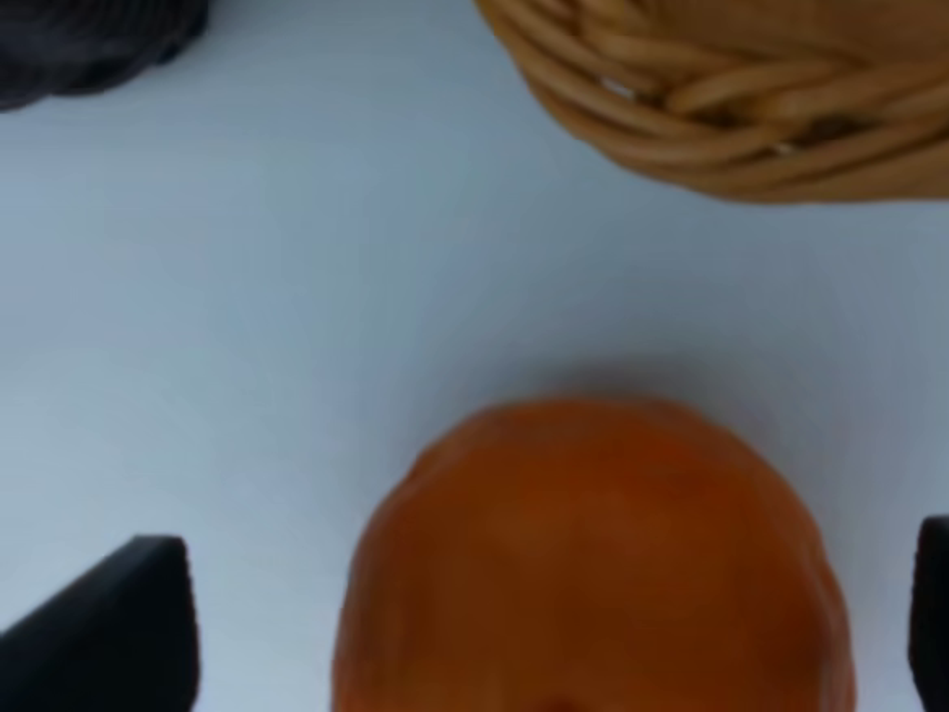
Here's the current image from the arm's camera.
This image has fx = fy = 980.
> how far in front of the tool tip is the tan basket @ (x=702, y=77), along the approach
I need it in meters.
0.02 meters
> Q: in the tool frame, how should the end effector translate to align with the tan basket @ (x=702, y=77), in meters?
right 0.02 meters and up 0.06 meters
